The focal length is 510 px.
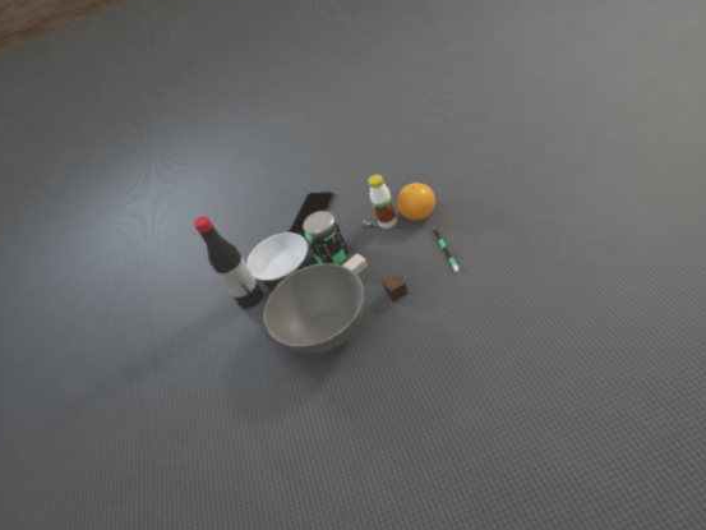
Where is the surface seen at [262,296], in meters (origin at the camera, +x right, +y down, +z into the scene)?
(-0.197, 0.069, 1.102)

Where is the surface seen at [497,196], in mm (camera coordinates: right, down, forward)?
(319, -153, 1123)

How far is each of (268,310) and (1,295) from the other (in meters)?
0.90

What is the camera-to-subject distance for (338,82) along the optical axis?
1.71 m

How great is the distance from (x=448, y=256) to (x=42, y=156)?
5.680 ft

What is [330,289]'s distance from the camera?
1026 millimetres

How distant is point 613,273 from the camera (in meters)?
0.90

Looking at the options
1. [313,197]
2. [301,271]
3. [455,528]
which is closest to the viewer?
[455,528]

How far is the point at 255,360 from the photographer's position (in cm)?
98.8

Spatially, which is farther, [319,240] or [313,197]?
[313,197]

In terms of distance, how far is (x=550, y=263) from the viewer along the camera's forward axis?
3.139 feet

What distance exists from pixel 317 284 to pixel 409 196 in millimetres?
276

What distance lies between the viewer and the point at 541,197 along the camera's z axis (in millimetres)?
1083

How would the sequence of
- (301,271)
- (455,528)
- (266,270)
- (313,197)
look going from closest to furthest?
(455,528) → (301,271) → (266,270) → (313,197)

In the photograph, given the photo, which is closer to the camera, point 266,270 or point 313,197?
point 266,270

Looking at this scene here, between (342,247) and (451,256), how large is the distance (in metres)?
0.23

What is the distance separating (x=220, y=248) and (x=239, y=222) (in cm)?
34.3

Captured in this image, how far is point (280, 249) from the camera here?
1.19 m

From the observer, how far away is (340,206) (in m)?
1.25

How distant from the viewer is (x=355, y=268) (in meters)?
1.06

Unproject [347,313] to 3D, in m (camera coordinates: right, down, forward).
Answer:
(-0.010, 0.095, 0.997)

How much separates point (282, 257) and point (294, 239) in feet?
0.16
